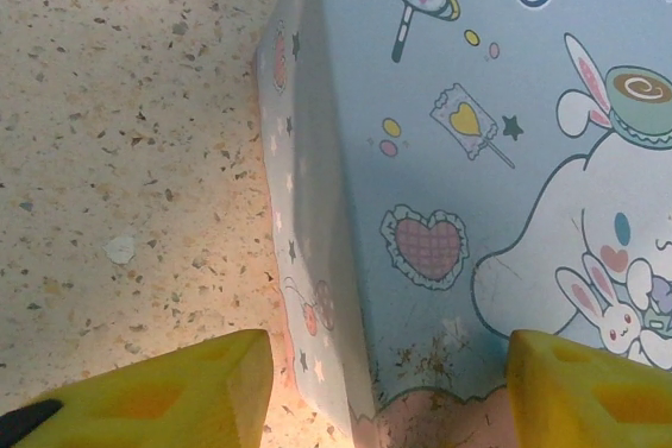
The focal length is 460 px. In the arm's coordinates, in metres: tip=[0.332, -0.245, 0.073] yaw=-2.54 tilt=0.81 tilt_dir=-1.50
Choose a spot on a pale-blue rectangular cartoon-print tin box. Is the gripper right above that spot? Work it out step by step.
Pale-blue rectangular cartoon-print tin box: pixel (508, 99)
Going straight down, the gripper lands at: (386, 357)
Error right in the image ≈ 0.027 m
Error up in the image ≈ 0.057 m
Image right, in the arm's axes = (cos(yaw), sin(yaw)) = (cos(-2.54), sin(-2.54)) = (-0.824, -0.566)
Image up, in the arm's axes = (-sin(yaw), cos(yaw)) = (0.566, -0.824)
Move = error right × image right + error up × image up = 0.027 × (-0.824, -0.566) + 0.057 × (0.566, -0.824) = (0.010, -0.062) m
New position = tip + move = (0.332, -0.245) + (0.010, -0.062) = (0.342, -0.307) m
Length of the move = √(0.010² + (-0.062)²) = 0.063 m
Lined up (within 0.02 m)? 0.063 ≥ 0.02, so no
